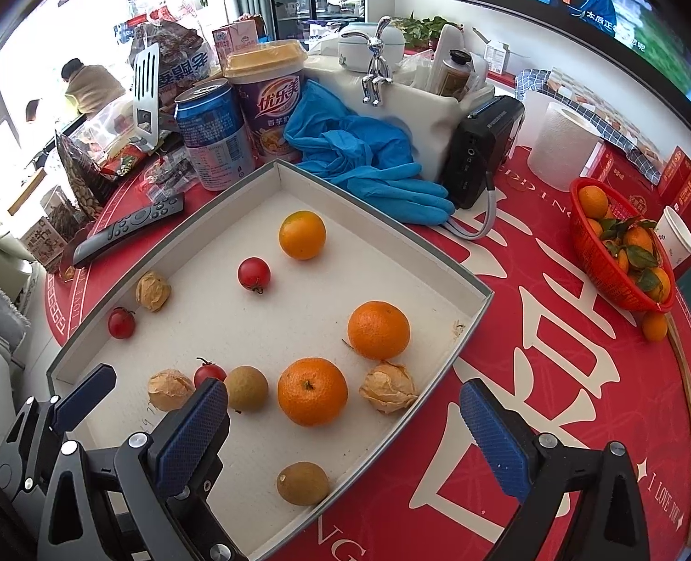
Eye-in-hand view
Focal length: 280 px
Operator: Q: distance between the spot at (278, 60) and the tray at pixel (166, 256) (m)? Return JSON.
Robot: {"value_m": 0.196}
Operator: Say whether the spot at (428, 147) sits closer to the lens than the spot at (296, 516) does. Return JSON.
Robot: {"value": false}
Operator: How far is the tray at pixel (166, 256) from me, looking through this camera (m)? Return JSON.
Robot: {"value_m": 0.195}
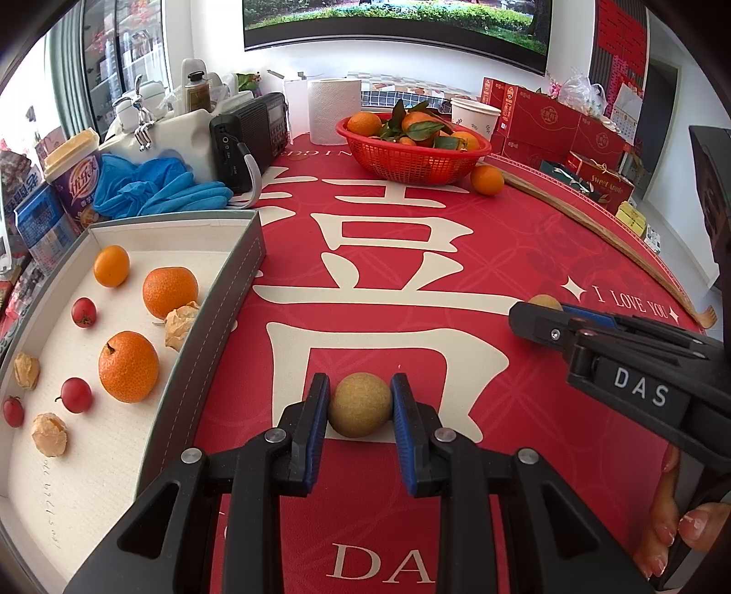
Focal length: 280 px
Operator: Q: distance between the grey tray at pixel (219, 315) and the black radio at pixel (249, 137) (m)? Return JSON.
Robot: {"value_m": 0.201}
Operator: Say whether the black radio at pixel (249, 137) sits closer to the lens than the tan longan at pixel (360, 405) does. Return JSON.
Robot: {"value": false}
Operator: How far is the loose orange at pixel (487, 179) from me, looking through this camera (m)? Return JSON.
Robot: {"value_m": 0.239}
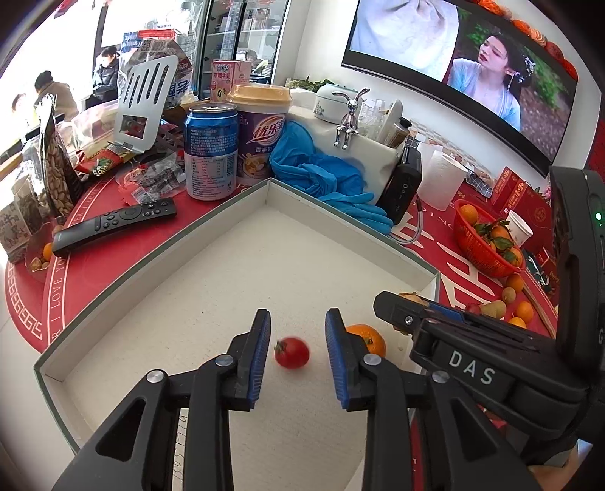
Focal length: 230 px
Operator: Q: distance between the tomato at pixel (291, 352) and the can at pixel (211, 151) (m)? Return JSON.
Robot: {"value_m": 0.206}
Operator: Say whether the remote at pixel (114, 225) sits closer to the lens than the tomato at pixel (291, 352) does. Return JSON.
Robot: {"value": false}
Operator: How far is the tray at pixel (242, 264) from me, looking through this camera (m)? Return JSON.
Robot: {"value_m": 0.202}
